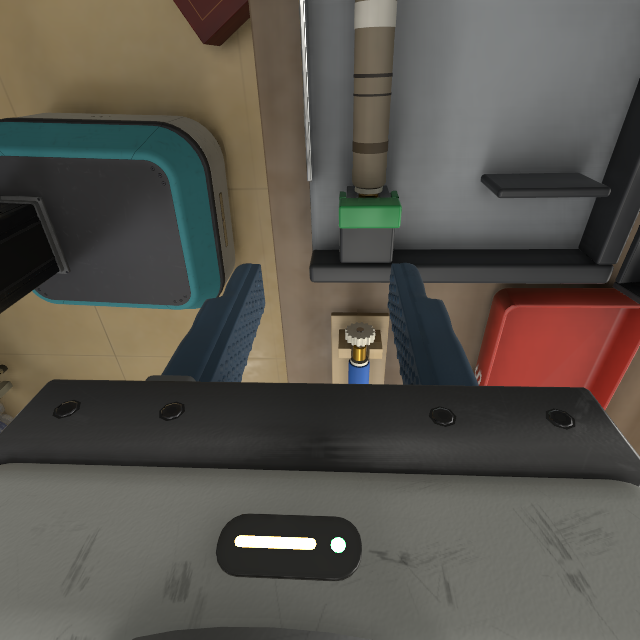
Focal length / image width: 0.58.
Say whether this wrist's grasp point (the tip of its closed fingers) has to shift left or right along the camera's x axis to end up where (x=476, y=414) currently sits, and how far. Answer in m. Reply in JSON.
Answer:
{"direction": "right", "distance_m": 0.026}

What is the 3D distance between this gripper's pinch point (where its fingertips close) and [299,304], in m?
0.172

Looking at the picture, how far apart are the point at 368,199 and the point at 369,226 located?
0.051 feet

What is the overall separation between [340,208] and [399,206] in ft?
0.097

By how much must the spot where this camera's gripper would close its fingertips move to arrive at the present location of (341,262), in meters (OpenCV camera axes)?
(0.011, -0.020, 0.073)

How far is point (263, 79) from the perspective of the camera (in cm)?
24.3

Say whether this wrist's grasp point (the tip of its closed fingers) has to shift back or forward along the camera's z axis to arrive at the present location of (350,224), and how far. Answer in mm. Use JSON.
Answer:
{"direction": "forward", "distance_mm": 37}

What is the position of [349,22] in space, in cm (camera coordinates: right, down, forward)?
(1.4, -14.5, 18.8)

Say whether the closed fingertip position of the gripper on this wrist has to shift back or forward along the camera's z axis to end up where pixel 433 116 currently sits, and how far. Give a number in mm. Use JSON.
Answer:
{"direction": "forward", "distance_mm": 45}

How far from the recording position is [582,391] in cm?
7.5

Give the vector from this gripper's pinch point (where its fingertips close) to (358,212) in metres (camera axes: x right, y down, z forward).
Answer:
(0.017, -0.040, 0.033)

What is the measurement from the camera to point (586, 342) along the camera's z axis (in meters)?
0.332

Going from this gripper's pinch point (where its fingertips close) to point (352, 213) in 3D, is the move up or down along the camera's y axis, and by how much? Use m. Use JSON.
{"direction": "up", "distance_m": 0.039}

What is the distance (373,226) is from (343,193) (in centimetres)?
3.0

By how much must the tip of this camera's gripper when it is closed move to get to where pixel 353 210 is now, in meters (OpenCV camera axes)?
(0.015, -0.041, 0.033)

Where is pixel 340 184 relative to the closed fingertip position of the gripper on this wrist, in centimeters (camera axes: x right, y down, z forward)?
(1.0, -6.6, 6.8)

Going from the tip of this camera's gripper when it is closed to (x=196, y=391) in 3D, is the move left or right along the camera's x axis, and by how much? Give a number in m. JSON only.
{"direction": "left", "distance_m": 0.027}

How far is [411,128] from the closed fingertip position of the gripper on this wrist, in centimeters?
11.3

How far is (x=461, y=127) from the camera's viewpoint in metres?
0.210

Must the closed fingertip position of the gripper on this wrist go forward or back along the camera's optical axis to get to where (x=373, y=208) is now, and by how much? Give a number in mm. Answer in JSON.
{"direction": "forward", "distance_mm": 32}
